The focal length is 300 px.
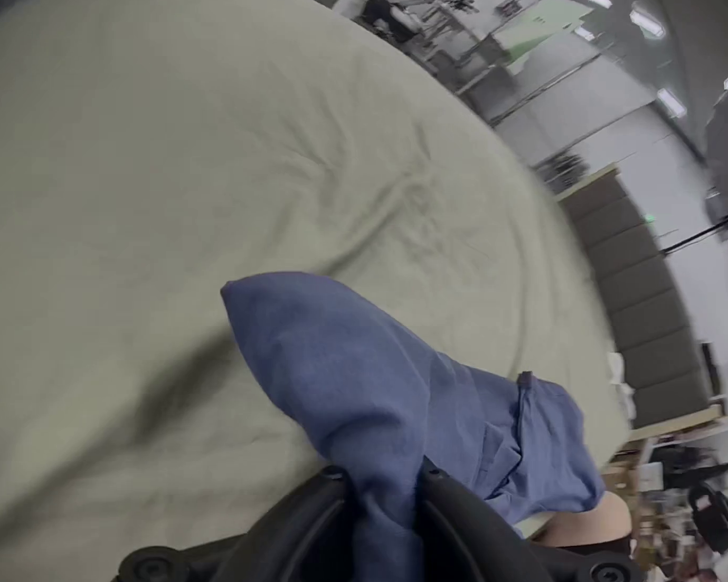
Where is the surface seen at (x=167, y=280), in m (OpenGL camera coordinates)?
(-0.113, 0.009, -0.150)

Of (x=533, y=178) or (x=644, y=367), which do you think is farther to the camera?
(x=533, y=178)

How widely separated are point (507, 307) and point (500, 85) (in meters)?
4.12

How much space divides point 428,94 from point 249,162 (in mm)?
629

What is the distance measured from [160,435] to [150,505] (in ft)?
0.12

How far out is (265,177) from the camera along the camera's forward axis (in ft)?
0.73

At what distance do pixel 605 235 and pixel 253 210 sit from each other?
140.9 cm

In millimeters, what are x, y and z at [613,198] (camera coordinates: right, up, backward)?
(1113, 467, -1012)

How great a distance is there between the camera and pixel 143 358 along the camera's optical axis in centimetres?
12.6

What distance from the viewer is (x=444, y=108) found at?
0.66 metres

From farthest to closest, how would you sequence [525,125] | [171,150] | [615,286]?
[525,125] > [615,286] > [171,150]

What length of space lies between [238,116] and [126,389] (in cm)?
24.0

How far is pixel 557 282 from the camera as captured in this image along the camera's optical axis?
602 mm

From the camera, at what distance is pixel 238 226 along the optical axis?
192mm

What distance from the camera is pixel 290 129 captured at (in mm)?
268

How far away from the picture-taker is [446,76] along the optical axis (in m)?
3.39

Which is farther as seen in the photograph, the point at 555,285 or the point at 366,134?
the point at 555,285

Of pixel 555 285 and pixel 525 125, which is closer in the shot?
pixel 555 285

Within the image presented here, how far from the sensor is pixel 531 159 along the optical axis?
2.53 m

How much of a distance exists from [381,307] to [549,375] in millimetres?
323

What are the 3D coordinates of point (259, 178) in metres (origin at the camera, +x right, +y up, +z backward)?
(-0.082, 0.090, -0.219)

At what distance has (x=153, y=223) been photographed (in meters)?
0.16

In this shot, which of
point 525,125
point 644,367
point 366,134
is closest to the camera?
point 366,134
